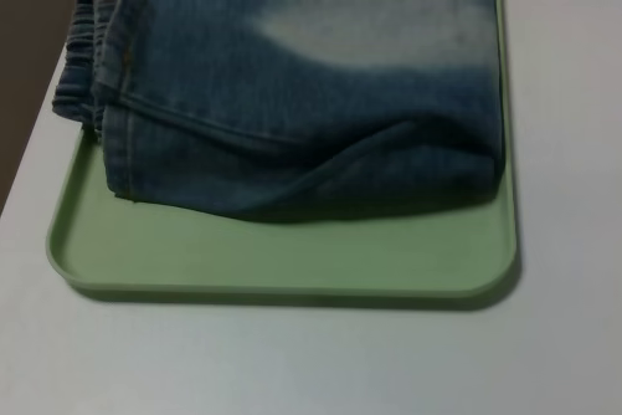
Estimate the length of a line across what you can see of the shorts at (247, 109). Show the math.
True size ≈ 25.3 cm
Edges: (54, 109), (499, 109)
Apparent size = 499 - 54 = 445 px
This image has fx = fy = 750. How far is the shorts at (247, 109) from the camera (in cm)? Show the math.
Depth = focal length · true size / apparent size = 750 · 25.3 / 445 = 42.6 cm
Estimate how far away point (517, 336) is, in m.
0.374
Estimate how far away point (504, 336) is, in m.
0.374
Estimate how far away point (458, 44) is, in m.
0.440
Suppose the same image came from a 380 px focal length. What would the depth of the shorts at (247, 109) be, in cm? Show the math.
Depth = focal length · true size / apparent size = 380 · 25.3 / 445 = 21.6 cm
